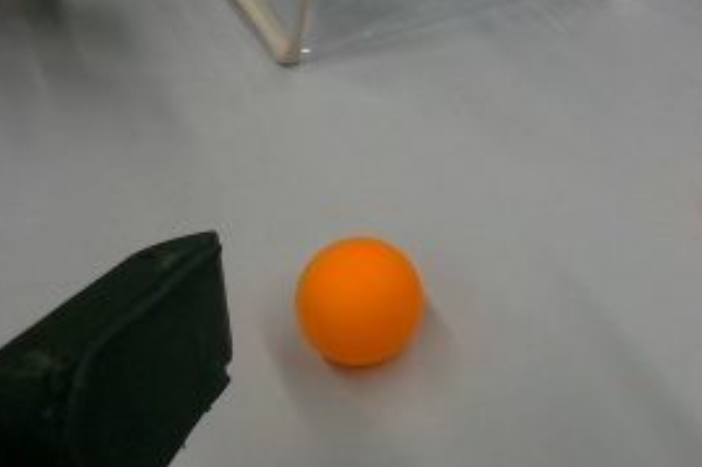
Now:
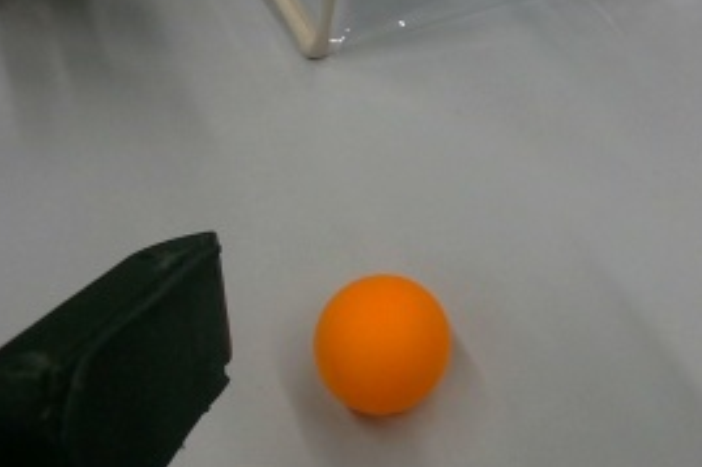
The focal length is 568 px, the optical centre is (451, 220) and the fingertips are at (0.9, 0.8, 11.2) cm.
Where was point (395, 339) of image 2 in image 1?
[371, 291]
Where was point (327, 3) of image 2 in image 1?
[299, 17]
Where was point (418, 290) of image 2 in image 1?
[393, 251]
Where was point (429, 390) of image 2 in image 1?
[405, 340]
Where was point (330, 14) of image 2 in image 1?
[301, 26]
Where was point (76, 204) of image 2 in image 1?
[62, 200]
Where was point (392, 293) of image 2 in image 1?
[369, 253]
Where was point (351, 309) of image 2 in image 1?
[330, 268]
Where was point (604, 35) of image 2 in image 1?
[556, 42]
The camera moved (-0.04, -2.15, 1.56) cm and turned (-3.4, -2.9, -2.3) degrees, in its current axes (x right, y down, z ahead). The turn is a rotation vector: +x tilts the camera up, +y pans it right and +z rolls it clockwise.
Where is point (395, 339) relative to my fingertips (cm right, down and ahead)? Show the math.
Match in image 1: (371, 291)
Lens distortion: small
Corrected for the turn = (371, 291) rotated by (3.4, 2.9, 2.3) degrees = (398, 254)
Shift in y = 254 - 339 = -85 px
Pixels from centre = 254 - 220 = 34 px
Depth = (focal length · move down - pixels from centre · move ahead) / shift = (568 · (-2.15) - 34 · 1.56) / (-85) = (-1221.2 - 53.04) / (-85) = -1274.24 / (-85) = 15.0 cm
Right of the camera = (x - centre x) · depth / focal length = (395 - 451) · 15.0 / 568 = -1.5 cm
Down from the camera = (y - centre y) · depth / focal length = (339 - 220) · 15.0 / 568 = 3.1 cm
From the fingertips = (right, down, depth) - fingertips = (-1.5, 3.1, 15.0) - (0.9, 0.8, 11.2) = (-2.4, 2.3, 3.8) cm
Is that point where the fingertips would close? no
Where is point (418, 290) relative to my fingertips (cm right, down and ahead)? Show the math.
Match in image 1: (393, 251)
Lens distortion: small
Corrected for the turn = (393, 251) rotated by (3.4, 2.9, 2.3) degrees = (421, 215)
Shift in y = 215 - 290 = -75 px
Pixels from centre = 215 - 220 = -5 px
Depth = (focal length · move down - pixels from centre · move ahead) / shift = (568 · (-2.15) - (-5) · 1.56) / (-75) = (-1221.2 - (-7.8)) / (-75) = -1213.4 / (-75) = 16.2 cm
Right of the camera = (x - centre x) · depth / focal length = (418 - 451) · 16.2 / 568 = -0.9 cm
Down from the camera = (y - centre y) · depth / focal length = (290 - 220) · 16.2 / 568 = 2.0 cm
From the fingertips = (right, down, depth) - fingertips = (-0.9, 2.0, 16.2) - (0.9, 0.8, 11.2) = (-1.8, 1.2, 5.0) cm
Is that point where the fingertips would close? no
